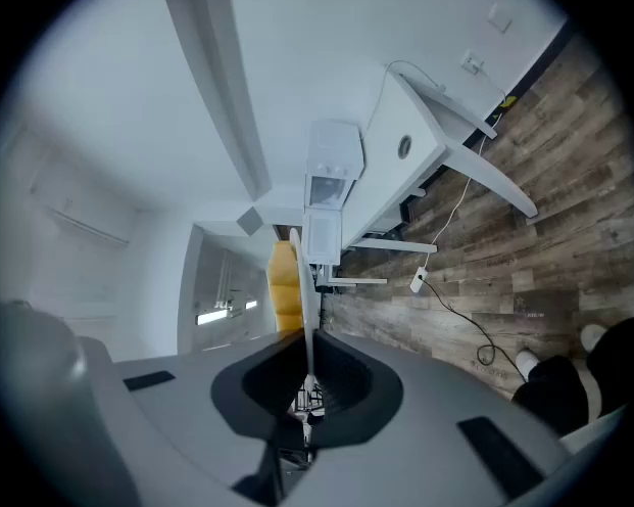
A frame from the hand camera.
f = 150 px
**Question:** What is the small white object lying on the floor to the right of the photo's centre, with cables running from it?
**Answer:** A power strip

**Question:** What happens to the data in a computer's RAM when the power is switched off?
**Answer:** The data in ordinary RAM is lost when the power goes off.

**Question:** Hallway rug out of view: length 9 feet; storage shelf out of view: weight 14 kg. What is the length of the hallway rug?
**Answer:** 9 feet

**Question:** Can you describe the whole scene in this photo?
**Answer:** A tilted wide-angle view shows a room with pale walls and a wood-look plank floor, with a white desk standing against the wall. White box-shaped items and something yellow are near the middle, and cables run across the floor. Part of a person in dark trousers is at the lower right, and the gripper's grey and black parts fill the bottom.

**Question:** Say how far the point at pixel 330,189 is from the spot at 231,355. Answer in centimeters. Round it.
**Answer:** Around 87 cm.

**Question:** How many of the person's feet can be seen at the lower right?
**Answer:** Two feet can be seen.

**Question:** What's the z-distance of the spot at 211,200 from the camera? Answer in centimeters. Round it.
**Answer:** Around 119 cm.

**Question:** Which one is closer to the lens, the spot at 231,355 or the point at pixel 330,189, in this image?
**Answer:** The spot at 231,355.

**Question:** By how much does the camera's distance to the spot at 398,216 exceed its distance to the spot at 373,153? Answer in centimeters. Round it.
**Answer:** Around 85 cm.

